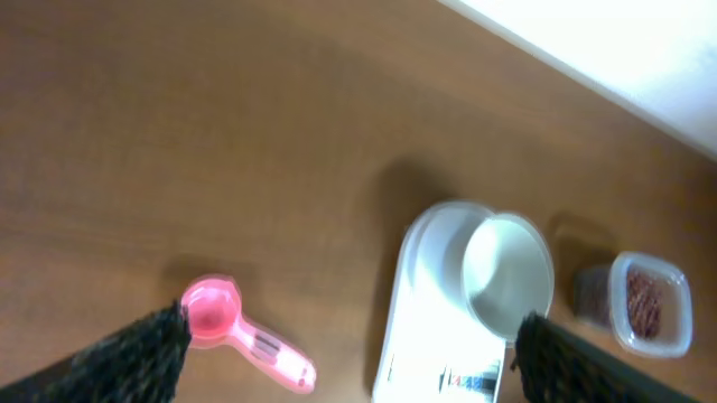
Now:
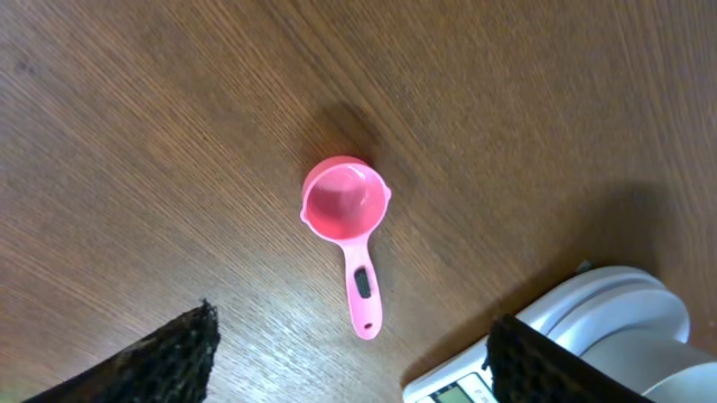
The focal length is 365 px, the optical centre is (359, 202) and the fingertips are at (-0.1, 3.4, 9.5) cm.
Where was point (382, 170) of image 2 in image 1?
[228, 269]
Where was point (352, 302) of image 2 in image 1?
[272, 373]
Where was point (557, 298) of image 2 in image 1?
[401, 260]
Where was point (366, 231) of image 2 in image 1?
[238, 314]
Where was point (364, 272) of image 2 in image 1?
[260, 339]
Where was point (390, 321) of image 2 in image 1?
[317, 359]
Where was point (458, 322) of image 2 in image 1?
[364, 324]
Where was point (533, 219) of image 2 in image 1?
[346, 229]
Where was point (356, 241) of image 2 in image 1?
[237, 324]
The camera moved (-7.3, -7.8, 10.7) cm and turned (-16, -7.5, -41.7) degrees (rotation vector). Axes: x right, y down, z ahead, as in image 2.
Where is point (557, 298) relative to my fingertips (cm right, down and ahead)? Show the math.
Match in image 1: (401, 260)
Lens distortion: small
Corrected for the turn = (401, 260) rotated by (16, 7.5, 41.7) degrees = (431, 196)
Disparity in x = 431 - 557 = -126 px
Pixels from centre = 431 - 359 = 72 px
Depth = (focal length * move right - pixels from centre * move ahead) / disparity = (365 * (-7.3) - 72 * 10.7) / (-126) = (-2664.5 - 770.4) / (-126) = -3434.9 / (-126) = 27.3 cm
Right of the camera ≈ 15.0 cm
Down from the camera ≈ 7.3 cm
Offset = (right, down, depth) - fingertips = (15.0, 7.3, 27.3) - (-0.1, 3.4, 9.5) = (15.1, 3.9, 17.8) cm
Is that point where the fingertips would close? no
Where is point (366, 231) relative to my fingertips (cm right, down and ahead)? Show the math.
Match in image 1: (238, 314)
Lens distortion: small
Corrected for the turn = (238, 314) rotated by (16, 7.5, 41.7) degrees = (280, 129)
Disparity in y = 129 - 231 = -102 px
Pixels from centre = 129 - 202 = -73 px
Depth = (focal length * move down - pixels from centre * move ahead) / disparity = (365 * (-7.8) - (-73) * 10.7) / (-102) = (-2847 - (-781.1)) / (-102) = -2065.9 / (-102) = 20.3 cm
Right of the camera = (x - centre x) * depth / focal length = (366 - 359) * 20.3 / 365 = 0.4 cm
Down from the camera = (y - centre y) * depth / focal length = (231 - 202) * 20.3 / 365 = 1.6 cm
Offset = (right, down, depth) - fingertips = (0.4, 1.6, 20.3) - (-0.1, 3.4, 9.5) = (0.5, -1.8, 10.8) cm
Is that point where the fingertips would close? no
